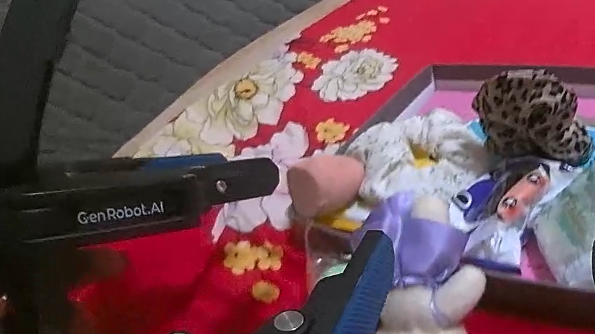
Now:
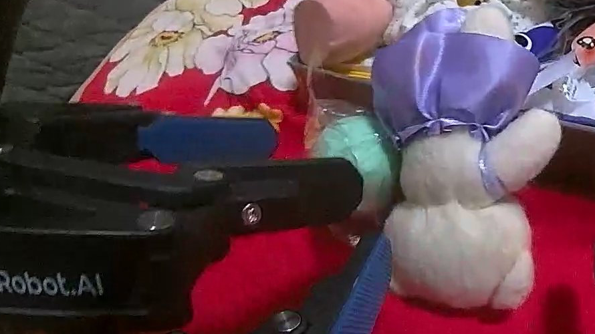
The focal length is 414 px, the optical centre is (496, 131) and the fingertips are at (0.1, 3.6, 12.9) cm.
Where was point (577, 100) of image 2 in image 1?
[501, 251]
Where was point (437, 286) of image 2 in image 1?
out of view
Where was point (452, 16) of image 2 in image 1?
[406, 197]
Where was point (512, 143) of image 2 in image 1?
[451, 292]
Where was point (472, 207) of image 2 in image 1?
[428, 333]
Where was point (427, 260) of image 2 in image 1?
out of view
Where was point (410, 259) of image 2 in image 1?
out of view
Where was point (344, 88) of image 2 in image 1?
[331, 240]
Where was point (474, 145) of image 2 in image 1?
[427, 293]
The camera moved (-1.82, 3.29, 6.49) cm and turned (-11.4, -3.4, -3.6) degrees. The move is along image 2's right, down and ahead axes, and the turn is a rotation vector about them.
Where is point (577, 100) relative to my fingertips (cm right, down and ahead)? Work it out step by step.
Same point in image 1: (501, 251)
Lens distortion: too large to triangulate
Depth by eye ≈ 15.7 cm
Right of the camera = (x - centre x) · depth / focal length = (577 - 496) · 15.7 / 414 = 3.1 cm
Down from the camera = (y - centre y) · depth / focal length = (100 - 131) · 15.7 / 414 = -1.2 cm
Offset = (right, down, depth) - fingertips = (3.1, -1.2, 15.7) - (0.1, 3.6, 12.9) = (3.0, -4.8, 2.8) cm
Is that point where the fingertips would close? no
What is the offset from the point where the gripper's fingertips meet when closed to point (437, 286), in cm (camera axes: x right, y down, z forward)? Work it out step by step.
Same point in image 1: out of view, so can't triangulate
Depth by eye ≈ 12.8 cm
Right of the camera ≈ -1.9 cm
Down from the camera ≈ 5.1 cm
Offset = (right, down, depth) - fingertips = (-1.9, 5.1, 12.8) - (0.1, 3.6, 12.9) = (-2.0, 1.5, -0.1) cm
Is that point where the fingertips would close? maybe
